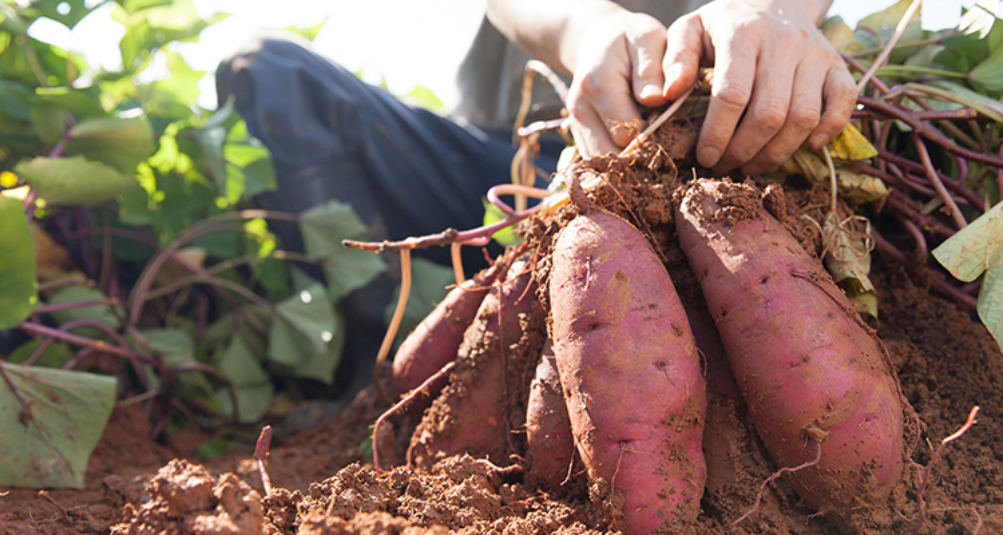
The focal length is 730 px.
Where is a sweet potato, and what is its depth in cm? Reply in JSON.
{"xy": [795, 352], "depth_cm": 38.4}
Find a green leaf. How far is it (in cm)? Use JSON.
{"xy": [74, 179], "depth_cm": 63.7}
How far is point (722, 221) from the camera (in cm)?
41.4
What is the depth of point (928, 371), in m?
0.454
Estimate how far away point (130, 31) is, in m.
0.846
